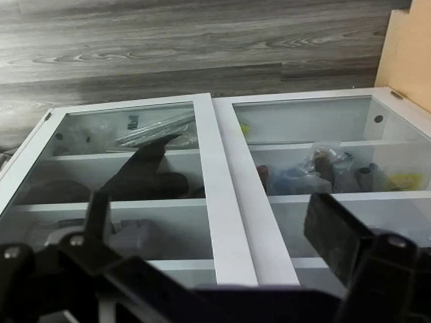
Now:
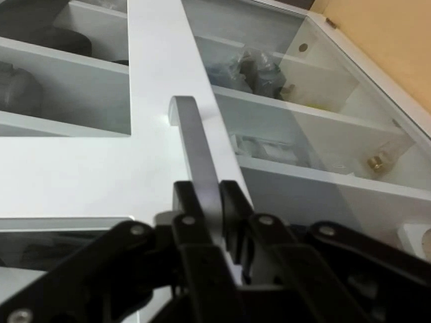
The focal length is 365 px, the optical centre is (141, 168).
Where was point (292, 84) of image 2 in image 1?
[372, 163]
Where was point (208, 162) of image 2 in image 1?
hidden
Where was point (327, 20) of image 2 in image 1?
[392, 93]
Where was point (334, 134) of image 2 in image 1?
[419, 210]
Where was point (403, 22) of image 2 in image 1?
out of view
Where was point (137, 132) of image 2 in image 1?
hidden
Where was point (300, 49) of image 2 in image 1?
[376, 120]
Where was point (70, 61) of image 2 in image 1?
[174, 207]
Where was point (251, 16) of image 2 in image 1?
[318, 109]
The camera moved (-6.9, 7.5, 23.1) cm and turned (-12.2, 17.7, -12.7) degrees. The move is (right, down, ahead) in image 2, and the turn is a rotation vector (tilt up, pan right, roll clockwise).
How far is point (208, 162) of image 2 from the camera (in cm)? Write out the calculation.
In image 1: hidden, so can't triangulate
Depth ~ 18.0 cm
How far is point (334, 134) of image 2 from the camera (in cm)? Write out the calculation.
In image 1: (419, 210)
Lens distortion: small
Without the rotation = (419, 210) rotated by (12.2, -17.7, 12.7) degrees = (264, 171)
Disparity in x = 264 - 334 = -70 px
Pixels from centre = 264 - 141 = 123 px
Depth = (focal length * move right - pixels from centre * move ahead) / disparity = (365 * (-6.9) - 123 * 23.1) / (-70) = (-2518.5 - 2841.3) / (-70) = -5359.8 / (-70) = 76.6 cm
